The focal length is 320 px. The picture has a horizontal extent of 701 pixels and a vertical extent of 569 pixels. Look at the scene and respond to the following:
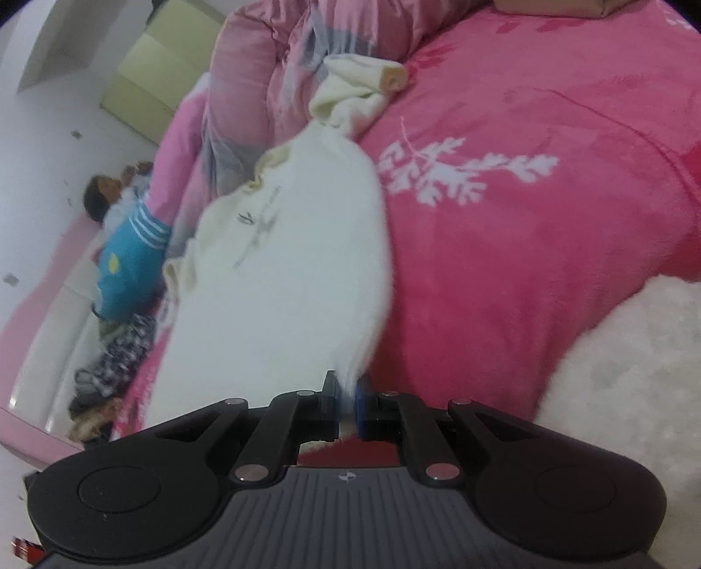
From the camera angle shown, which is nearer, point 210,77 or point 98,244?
point 210,77

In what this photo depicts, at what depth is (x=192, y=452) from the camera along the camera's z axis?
0.198 feet

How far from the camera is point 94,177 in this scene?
1202 mm

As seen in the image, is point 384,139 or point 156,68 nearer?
point 384,139

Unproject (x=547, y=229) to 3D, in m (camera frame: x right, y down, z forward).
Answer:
(0.096, -0.035, 0.135)

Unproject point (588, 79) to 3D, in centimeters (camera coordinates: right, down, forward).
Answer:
(17.4, -16.1, 14.8)

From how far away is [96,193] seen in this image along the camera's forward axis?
1.196 m

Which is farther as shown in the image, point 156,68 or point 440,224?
point 156,68

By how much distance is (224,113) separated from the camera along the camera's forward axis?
1.881 feet

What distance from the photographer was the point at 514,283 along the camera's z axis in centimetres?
13.9

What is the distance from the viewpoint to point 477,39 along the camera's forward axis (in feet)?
1.066

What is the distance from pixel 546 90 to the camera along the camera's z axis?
17.7cm

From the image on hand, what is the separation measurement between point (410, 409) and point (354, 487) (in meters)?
0.037

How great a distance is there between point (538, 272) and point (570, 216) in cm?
3.3

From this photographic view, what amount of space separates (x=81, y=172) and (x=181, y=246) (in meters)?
1.502

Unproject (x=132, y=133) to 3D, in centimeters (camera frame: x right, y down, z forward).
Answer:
(-163.2, -126.9, 185.5)

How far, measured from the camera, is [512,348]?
0.429ft

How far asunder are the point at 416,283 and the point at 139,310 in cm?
101.6

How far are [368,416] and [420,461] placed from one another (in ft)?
0.102

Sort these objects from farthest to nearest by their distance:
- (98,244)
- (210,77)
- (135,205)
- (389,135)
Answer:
(98,244) → (135,205) → (210,77) → (389,135)

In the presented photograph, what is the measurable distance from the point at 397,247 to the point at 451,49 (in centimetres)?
39.0

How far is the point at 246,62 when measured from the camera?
1.774 ft

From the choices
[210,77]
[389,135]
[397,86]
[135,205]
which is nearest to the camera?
[389,135]
